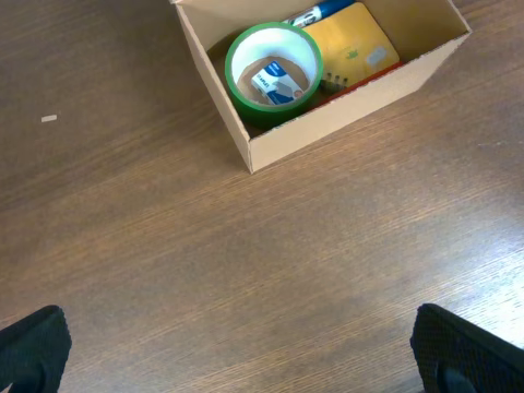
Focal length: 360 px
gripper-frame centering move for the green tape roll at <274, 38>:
right 29 millimeters, then up 59 millimeters
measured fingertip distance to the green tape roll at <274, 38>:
314 millimeters
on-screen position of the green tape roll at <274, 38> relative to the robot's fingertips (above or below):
above
